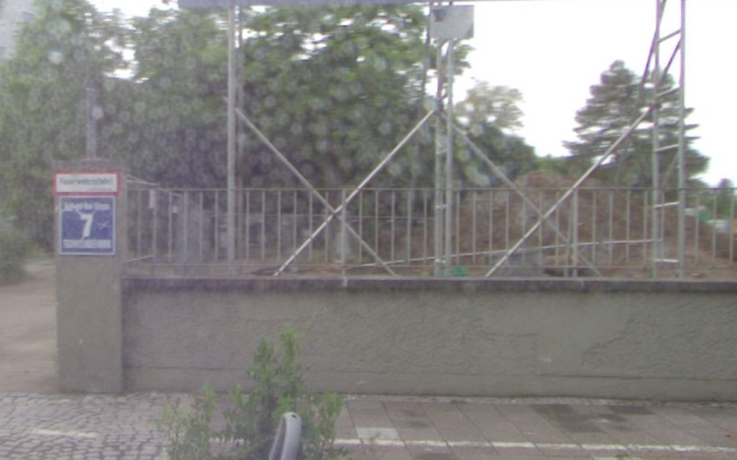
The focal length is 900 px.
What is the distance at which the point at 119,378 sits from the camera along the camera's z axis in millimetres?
7520

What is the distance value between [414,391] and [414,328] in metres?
0.52

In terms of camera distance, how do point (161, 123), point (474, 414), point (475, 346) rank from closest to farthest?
point (474, 414), point (475, 346), point (161, 123)

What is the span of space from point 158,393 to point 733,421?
4534mm

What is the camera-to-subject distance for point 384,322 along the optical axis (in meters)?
7.85

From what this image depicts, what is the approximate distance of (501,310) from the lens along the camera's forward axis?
796cm

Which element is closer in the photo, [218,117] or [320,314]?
[320,314]

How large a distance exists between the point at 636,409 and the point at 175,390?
3.75 m

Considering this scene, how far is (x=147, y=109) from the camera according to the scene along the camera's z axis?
4000 centimetres

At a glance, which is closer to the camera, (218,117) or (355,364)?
(355,364)

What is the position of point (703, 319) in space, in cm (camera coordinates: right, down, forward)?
(266, 71, 810)

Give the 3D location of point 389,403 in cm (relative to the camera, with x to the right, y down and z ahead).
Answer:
(15, 138, 757)

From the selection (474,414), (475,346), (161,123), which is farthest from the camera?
(161,123)

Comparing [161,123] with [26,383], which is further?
[161,123]

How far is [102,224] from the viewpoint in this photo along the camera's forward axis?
7488 millimetres

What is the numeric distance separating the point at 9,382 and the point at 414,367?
3.67m

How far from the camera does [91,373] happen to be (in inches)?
295

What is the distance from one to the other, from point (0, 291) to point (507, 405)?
15.3 m

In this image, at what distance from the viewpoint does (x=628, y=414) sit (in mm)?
7670

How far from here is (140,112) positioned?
37769 millimetres

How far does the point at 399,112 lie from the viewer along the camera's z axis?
110 ft

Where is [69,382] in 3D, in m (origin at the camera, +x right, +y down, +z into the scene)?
(-2.58, 1.28, 7.46)

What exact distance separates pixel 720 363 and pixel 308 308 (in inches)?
132
